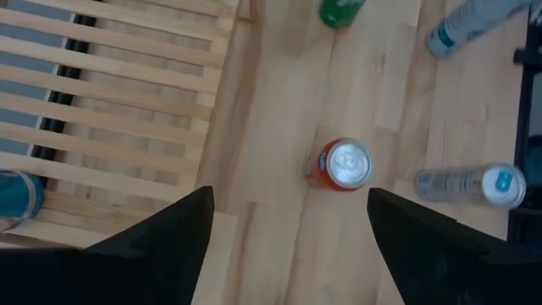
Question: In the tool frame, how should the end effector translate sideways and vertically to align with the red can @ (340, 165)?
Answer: Right 65 millimeters, down 62 millimeters

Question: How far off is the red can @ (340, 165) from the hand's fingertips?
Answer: Around 212 millimeters

